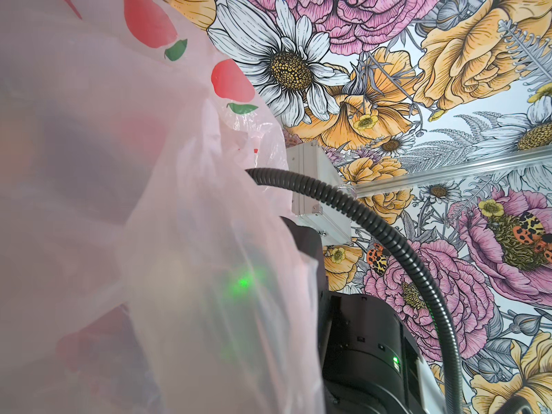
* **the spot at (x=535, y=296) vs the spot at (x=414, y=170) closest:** spot at (x=535, y=296)
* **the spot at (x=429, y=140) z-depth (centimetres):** 67.9
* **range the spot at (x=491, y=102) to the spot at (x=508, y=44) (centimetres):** 15.4
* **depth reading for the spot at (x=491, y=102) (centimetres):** 54.6
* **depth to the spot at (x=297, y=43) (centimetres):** 45.8
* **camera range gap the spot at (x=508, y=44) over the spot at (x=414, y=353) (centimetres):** 23.0
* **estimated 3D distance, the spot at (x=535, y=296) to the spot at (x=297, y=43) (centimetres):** 86.1
